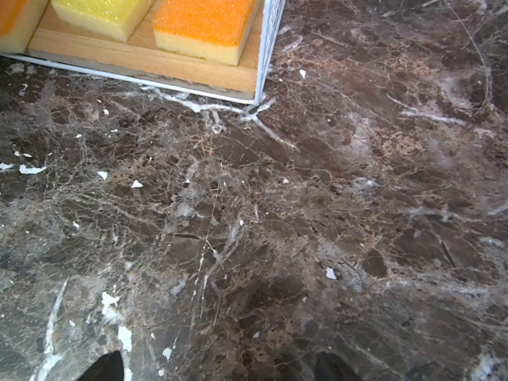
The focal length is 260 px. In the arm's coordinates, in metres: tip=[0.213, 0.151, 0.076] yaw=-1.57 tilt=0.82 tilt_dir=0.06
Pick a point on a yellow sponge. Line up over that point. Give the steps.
Yellow sponge: at (107, 10)
Going straight down, the gripper lands at: (220, 349)
Error right in the image ≈ -0.086 m
Error up in the image ≈ 0.234 m
Image right, in the arm's axes = (cos(yaw), sin(yaw)) = (cos(-1.57), sin(-1.57)) = (0.001, -1.000)
Image up, in the arm's axes = (-sin(yaw), cos(yaw)) = (1.000, 0.001)
Move = error right × image right + error up × image up = -0.086 × (0.001, -1.000) + 0.234 × (1.000, 0.001) = (0.234, 0.086) m
New position = tip + move = (0.213, 0.151) + (0.234, 0.086) = (0.447, 0.237) m
Distance to move = √(0.234² + 0.086²) = 0.249 m
Already lined up (within 0.02 m)? 0.249 ≥ 0.02, so no
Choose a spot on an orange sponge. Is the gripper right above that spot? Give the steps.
Orange sponge: at (203, 21)
Going straight down, the gripper lands at: (220, 349)
Error right in the image ≈ -0.009 m
Error up in the image ≈ 0.217 m
Image right, in the arm's axes = (cos(yaw), sin(yaw)) = (cos(-1.57), sin(-1.57)) = (0.001, -1.000)
Image up, in the arm's axes = (-sin(yaw), cos(yaw)) = (1.000, 0.001)
Move = error right × image right + error up × image up = -0.009 × (0.001, -1.000) + 0.217 × (1.000, 0.001) = (0.217, 0.009) m
New position = tip + move = (0.213, 0.151) + (0.217, 0.009) = (0.430, 0.160) m
Distance to move = √(0.217² + 0.009²) = 0.217 m
Lined up (within 0.02 m)? 0.217 ≥ 0.02, so no
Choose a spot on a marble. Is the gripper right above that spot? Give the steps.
Marble: at (76, 219)
Going straight down, the gripper lands at: (220, 349)
Error right in the image ≈ -0.104 m
Error up in the image ≈ 0.081 m
Image right, in the arm's axes = (cos(yaw), sin(yaw)) = (cos(-1.57), sin(-1.57)) = (0.001, -1.000)
Image up, in the arm's axes = (-sin(yaw), cos(yaw)) = (1.000, 0.001)
Move = error right × image right + error up × image up = -0.104 × (0.001, -1.000) + 0.081 × (1.000, 0.001) = (0.081, 0.104) m
New position = tip + move = (0.213, 0.151) + (0.081, 0.104) = (0.294, 0.255) m
Distance to move = √(0.081² + 0.104²) = 0.132 m
Lined up (within 0.02 m)? 0.132 ≥ 0.02, so no
